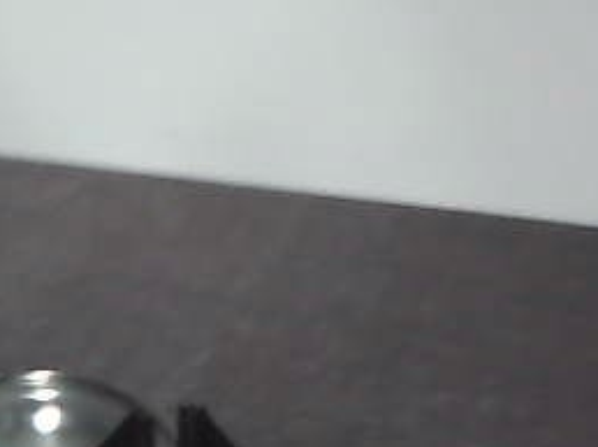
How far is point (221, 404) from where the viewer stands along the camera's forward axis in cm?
61.2

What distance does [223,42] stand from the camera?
764 millimetres

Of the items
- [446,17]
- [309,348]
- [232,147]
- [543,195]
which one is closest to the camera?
[309,348]

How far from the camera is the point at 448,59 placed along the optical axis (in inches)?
28.12

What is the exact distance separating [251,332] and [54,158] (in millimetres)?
304

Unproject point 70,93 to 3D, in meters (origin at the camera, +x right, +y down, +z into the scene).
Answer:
(-0.186, -0.106, 0.837)

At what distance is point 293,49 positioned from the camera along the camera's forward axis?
747mm

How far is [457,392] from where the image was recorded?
0.616 meters

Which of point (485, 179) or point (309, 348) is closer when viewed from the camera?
point (309, 348)

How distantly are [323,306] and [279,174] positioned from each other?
15.9 centimetres

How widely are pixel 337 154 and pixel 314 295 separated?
0.132 meters

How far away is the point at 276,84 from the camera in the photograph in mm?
768

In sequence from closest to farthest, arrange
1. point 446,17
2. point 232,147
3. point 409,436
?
point 409,436
point 446,17
point 232,147

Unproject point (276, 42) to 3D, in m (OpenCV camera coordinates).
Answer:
(-0.016, -0.130, 0.749)

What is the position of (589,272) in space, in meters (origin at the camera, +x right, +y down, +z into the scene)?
(0.185, 0.031, 0.707)

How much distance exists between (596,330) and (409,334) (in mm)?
109

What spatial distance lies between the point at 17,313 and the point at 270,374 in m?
0.186

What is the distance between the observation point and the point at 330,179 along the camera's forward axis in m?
0.799

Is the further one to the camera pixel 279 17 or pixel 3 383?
pixel 279 17

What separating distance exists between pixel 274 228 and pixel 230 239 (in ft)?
0.112

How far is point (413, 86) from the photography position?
0.734 metres

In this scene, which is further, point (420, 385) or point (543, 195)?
point (543, 195)

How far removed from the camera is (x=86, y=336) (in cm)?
67.0
